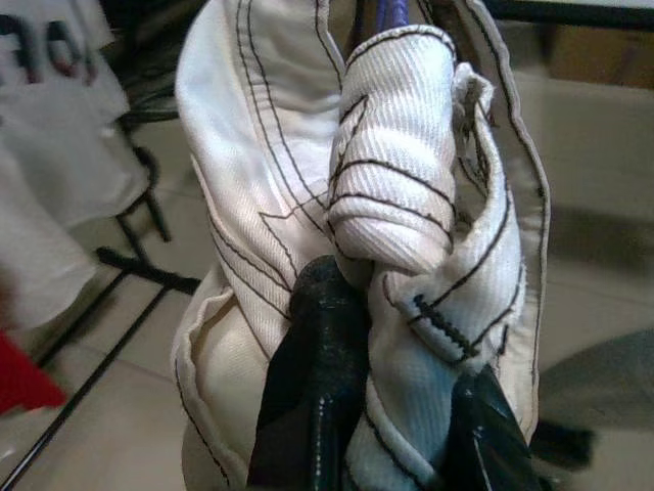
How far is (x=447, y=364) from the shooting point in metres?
0.057

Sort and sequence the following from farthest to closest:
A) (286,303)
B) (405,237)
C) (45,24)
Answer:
(45,24) → (286,303) → (405,237)

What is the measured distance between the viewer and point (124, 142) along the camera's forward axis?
2.542ft

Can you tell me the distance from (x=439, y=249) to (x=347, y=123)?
0.086 feet

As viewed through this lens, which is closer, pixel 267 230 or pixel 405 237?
pixel 405 237

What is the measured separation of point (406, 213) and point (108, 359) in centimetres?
105.1

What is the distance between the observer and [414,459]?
5.5 cm

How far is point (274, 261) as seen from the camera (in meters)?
0.104

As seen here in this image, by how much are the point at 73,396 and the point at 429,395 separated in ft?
3.492

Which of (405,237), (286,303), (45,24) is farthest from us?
(45,24)

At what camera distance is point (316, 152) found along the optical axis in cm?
11.9

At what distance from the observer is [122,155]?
0.795m

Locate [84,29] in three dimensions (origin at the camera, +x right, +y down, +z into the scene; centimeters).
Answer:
(-39.1, -34.2, 64.2)

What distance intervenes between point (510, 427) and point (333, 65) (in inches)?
3.95

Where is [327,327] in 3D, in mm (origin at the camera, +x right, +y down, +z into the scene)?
(-1, 12, 62)

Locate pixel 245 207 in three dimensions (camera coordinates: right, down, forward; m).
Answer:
(-0.024, -0.011, 0.115)

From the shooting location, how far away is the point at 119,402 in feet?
2.877

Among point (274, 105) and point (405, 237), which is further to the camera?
point (274, 105)

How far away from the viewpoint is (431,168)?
0.206 feet

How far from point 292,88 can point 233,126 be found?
21 millimetres

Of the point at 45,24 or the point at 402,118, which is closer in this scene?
the point at 402,118

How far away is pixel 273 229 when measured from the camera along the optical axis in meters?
0.110

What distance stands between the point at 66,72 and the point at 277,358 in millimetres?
790
